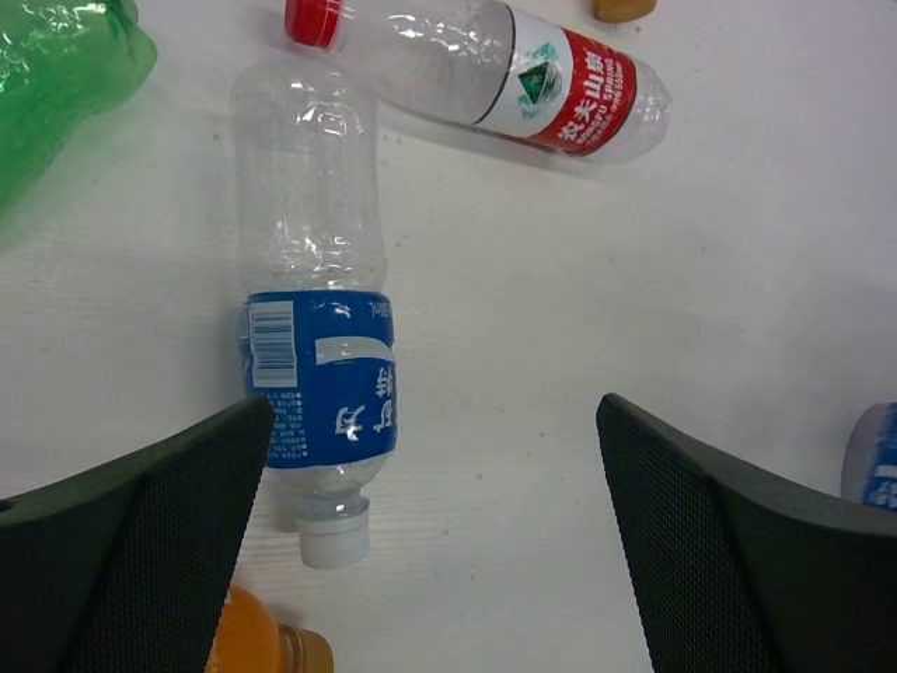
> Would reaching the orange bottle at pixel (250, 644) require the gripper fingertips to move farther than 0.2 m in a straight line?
No
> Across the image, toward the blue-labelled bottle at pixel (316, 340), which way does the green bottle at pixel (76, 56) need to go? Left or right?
right
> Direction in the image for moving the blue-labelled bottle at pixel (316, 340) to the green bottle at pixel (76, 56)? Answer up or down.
up
